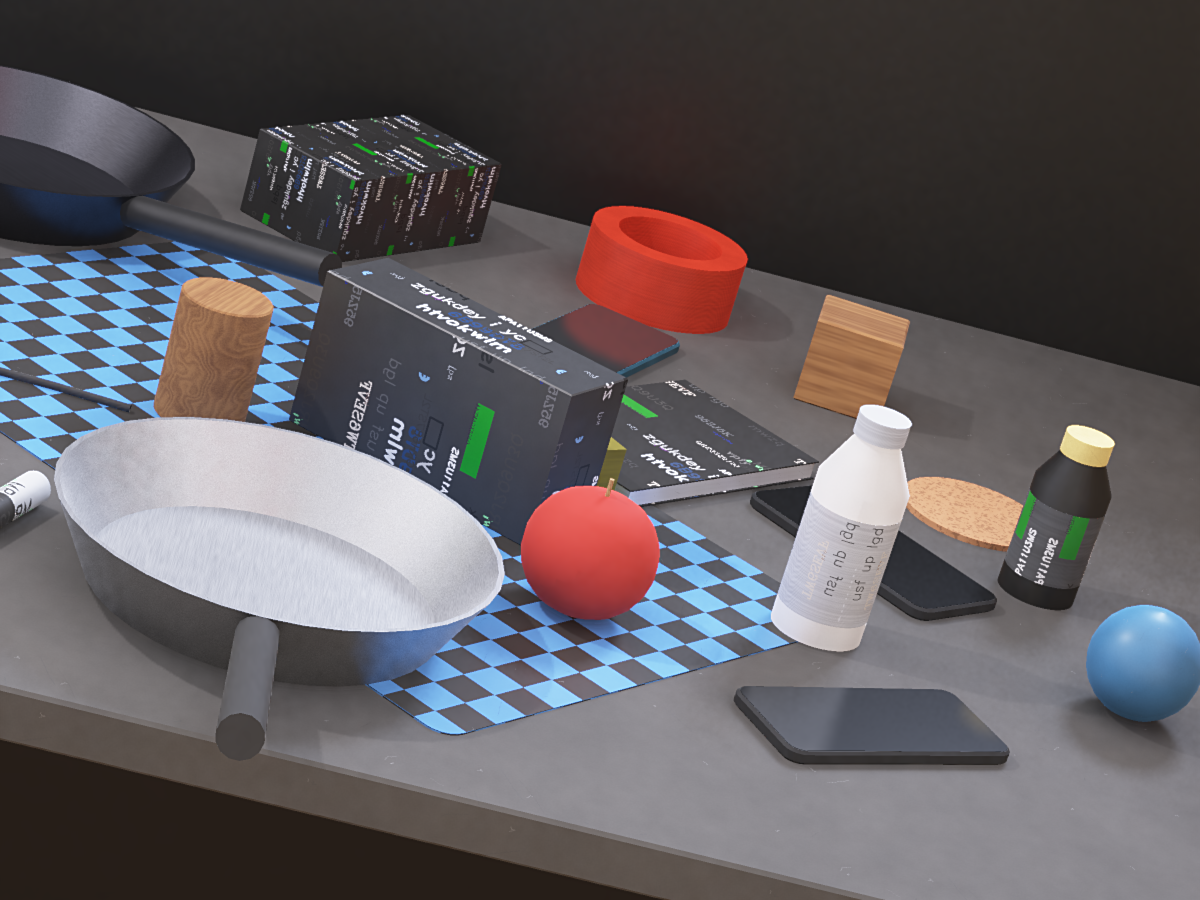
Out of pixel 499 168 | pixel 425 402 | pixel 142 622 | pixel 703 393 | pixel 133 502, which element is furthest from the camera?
pixel 499 168

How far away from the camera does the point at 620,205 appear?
2.467m

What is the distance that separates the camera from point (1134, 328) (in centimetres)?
250.5

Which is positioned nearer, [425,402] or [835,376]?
[425,402]

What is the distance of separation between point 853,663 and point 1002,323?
2.225 ft

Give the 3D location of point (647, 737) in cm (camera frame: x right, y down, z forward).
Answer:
(2.5, 14.9, 172.4)

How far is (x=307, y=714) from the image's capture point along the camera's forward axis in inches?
64.75

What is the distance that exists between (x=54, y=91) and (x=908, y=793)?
34.74 inches

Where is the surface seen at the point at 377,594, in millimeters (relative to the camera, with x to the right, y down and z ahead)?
(-119, 77, 1780)

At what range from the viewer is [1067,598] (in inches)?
80.14

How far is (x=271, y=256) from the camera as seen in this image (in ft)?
6.740

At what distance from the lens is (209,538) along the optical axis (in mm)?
1787

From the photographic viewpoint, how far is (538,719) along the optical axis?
1709 mm

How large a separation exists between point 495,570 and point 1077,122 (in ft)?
2.810

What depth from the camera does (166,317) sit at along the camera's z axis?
81.61 inches

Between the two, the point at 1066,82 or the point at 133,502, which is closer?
the point at 133,502

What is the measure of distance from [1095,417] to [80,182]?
2.421 ft
